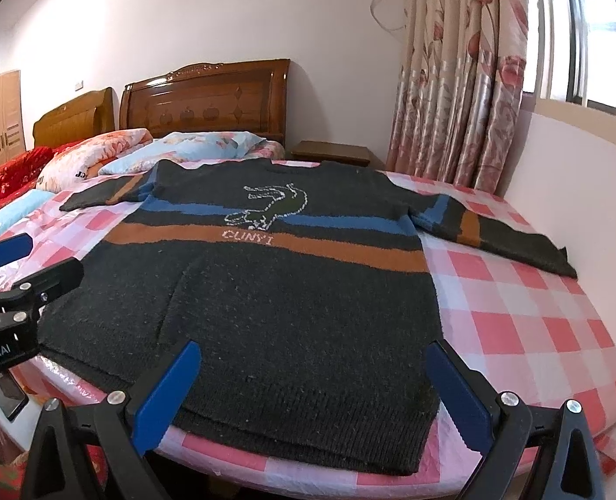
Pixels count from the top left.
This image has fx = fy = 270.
Please tell me the depth of the surface at (449, 469) as seen from the camera. Answer in cm. -> 10.6 centimetres, roughly.
How far is the surface at (449, 469) from the surface at (314, 362), in cm? -> Roughly 12.1 centimetres in a straight line.
how far away is the surface at (318, 93) from the camera in this shot
Answer in cm. -> Approximately 154.9 centimetres.
Farther one, the surface at (314, 362) or the surface at (119, 139)? -> The surface at (119, 139) is further.
Okay, how far behind the surface at (201, 205) does the surface at (405, 163) sit, in cm? -> It's 89.1 centimetres deeper.
What's the depth of the surface at (98, 338) in this frame, in cm? -> It's 16.5 centimetres away.
